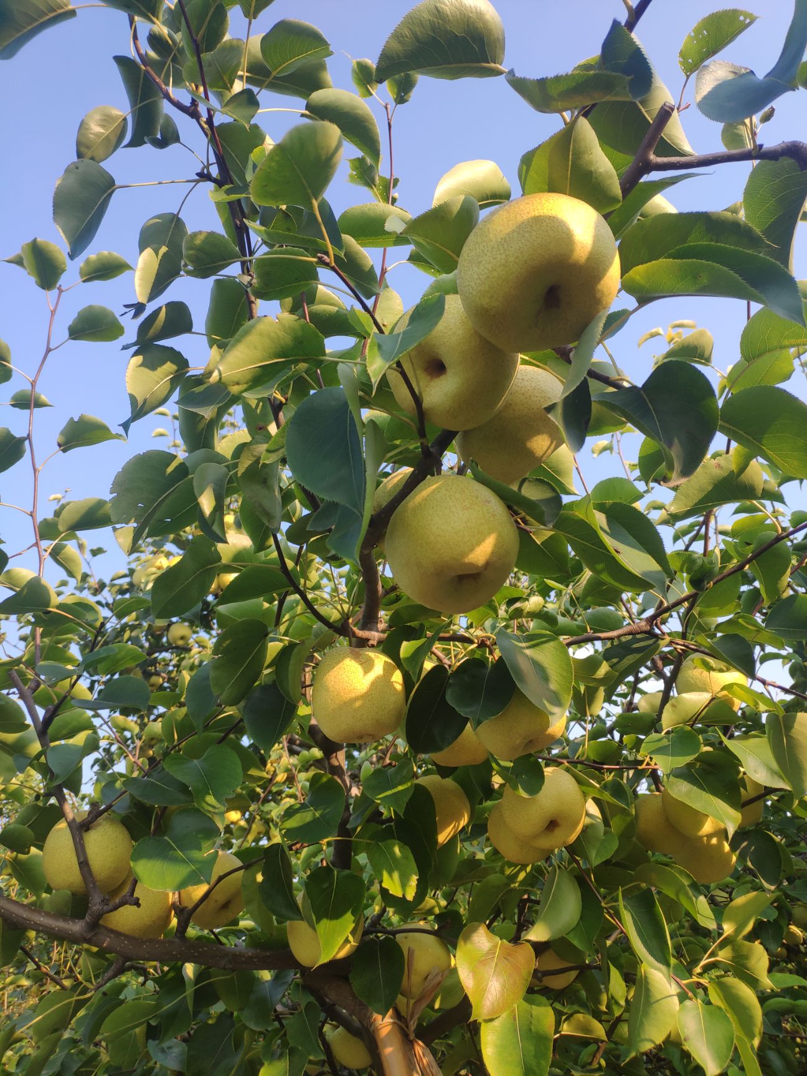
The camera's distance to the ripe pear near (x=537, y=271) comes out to 19.0 inches.
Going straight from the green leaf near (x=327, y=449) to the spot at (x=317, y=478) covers 0.8 inches.
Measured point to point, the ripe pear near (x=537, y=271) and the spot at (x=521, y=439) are 5.2 inches apart.
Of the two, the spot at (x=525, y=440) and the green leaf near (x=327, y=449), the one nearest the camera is the green leaf near (x=327, y=449).
